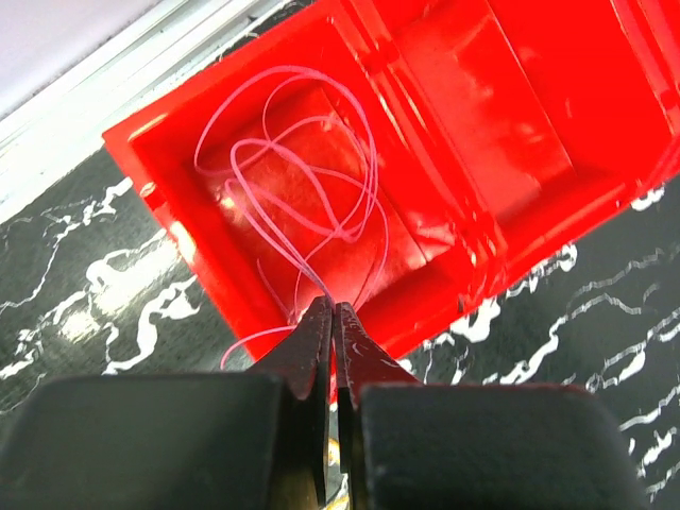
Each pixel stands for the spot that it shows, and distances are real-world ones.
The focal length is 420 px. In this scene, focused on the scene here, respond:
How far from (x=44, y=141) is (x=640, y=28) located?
324mm

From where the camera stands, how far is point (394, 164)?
0.218 m

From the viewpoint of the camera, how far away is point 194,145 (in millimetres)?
225

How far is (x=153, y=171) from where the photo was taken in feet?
0.588

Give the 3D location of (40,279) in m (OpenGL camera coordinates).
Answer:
(-0.181, -0.013, -0.246)

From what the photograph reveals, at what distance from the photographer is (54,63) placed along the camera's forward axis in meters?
0.255

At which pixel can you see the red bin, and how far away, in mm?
[510,128], 273 mm

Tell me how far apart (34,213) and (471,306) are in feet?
0.860

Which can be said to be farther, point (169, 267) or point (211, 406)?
point (169, 267)

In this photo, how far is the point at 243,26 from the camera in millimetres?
267

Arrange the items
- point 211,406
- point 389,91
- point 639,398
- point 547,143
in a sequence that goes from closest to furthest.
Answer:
point 211,406 < point 389,91 < point 547,143 < point 639,398

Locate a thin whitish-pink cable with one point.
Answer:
(319, 181)

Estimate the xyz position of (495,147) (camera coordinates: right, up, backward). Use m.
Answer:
(0.102, 0.074, -0.273)

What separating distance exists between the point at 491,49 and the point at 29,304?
12.96 inches

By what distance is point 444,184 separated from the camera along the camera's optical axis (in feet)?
0.629

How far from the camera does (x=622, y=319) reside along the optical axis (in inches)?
11.83

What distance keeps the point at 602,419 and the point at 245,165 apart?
0.801ft

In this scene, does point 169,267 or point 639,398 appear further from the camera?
point 639,398

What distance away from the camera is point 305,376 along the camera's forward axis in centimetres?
8.0
